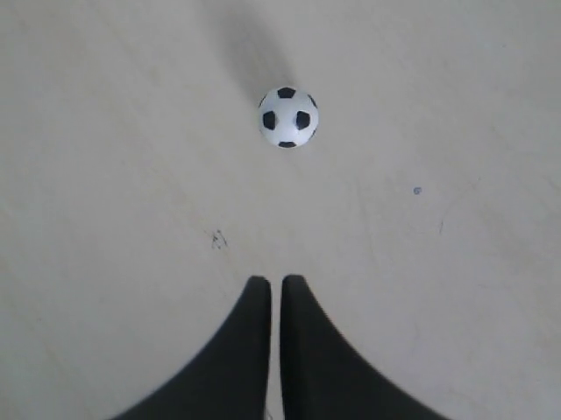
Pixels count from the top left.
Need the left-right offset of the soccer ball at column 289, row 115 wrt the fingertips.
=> 0.7 cm to the right
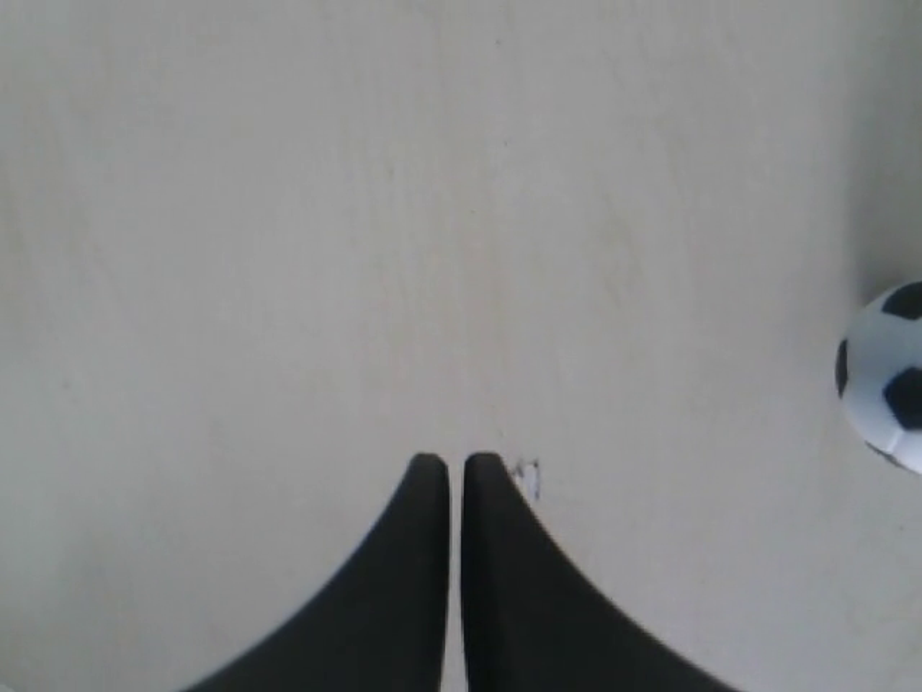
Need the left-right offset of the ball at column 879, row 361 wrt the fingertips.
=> 7.0 cm to the right
